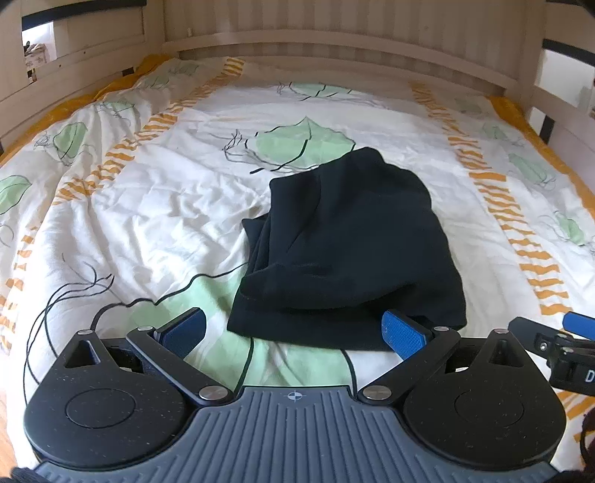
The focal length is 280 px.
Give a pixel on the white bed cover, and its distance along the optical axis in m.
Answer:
[156, 207], 0.365 m

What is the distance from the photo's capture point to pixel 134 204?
0.378m

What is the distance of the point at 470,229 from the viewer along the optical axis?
0.352m

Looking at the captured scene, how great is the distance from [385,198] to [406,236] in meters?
0.067

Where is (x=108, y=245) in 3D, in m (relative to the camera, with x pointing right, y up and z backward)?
(-0.251, 0.005, -0.309)

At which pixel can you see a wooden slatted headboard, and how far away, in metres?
(334, 40), 0.935 metres

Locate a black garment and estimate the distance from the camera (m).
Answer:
[349,245], 0.245 m

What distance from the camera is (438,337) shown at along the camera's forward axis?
0.085 meters

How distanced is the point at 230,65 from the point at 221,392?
128.2 centimetres

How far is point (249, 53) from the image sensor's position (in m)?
1.042

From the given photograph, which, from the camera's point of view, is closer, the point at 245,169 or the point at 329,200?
the point at 329,200

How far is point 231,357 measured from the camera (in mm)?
220

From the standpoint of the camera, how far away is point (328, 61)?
1.006m

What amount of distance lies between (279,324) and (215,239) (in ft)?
0.494

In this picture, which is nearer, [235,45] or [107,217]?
[107,217]

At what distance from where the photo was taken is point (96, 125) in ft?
1.759

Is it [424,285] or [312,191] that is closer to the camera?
[424,285]

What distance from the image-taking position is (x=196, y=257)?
11.62 inches

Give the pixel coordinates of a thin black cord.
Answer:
(47, 310)

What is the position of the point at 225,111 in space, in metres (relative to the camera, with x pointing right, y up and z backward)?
(-0.188, 0.371, -0.661)

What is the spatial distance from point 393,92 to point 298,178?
820 mm
